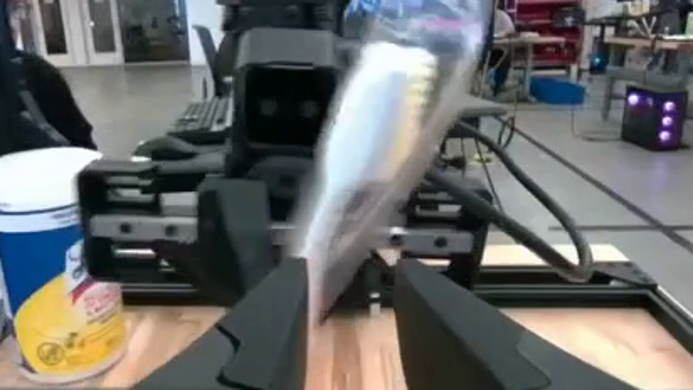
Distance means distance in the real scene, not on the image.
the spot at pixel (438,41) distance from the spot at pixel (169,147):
0.974 metres
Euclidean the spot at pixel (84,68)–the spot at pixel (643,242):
4.732 metres
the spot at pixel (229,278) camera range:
0.213 metres
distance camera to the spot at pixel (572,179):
3.947 metres
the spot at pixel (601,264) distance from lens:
0.716 metres
